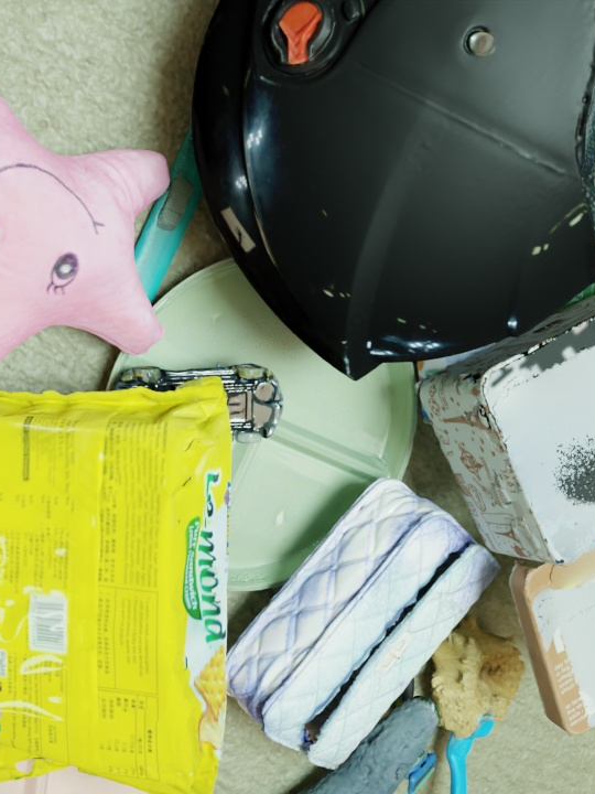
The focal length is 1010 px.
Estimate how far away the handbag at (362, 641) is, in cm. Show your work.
Edges: (453, 517), (265, 735)
Real size ≈ 19.7 cm
Size in the image = √((453 - 265)² + (735 - 517)²) = 288 px
Depth = focal length × real size / size in the image = 1010 × 19.7 / 288 = 69.1 cm
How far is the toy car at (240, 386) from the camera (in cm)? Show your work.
Edges: (112, 388), (278, 383)
Real size ≈ 10.2 cm
Size in the image = √((278 - 112)² + (388 - 383)²) = 166 px
Depth = focal length × real size / size in the image = 1010 × 10.2 / 166 = 62.1 cm
